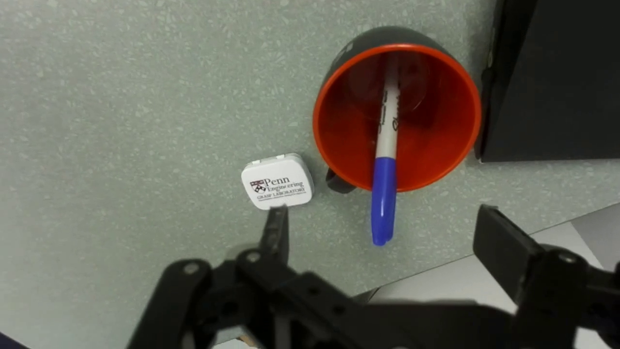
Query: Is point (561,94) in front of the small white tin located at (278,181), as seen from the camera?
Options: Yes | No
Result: Yes
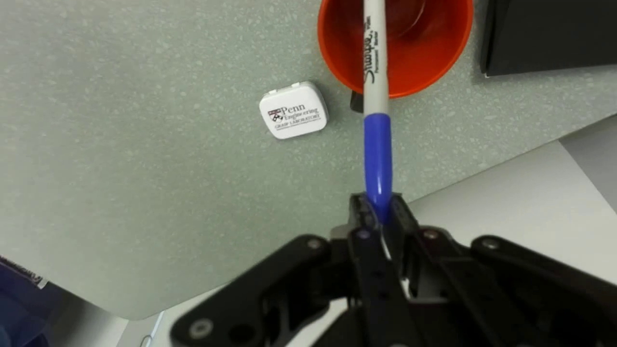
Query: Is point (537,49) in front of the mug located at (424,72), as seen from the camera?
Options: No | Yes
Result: No
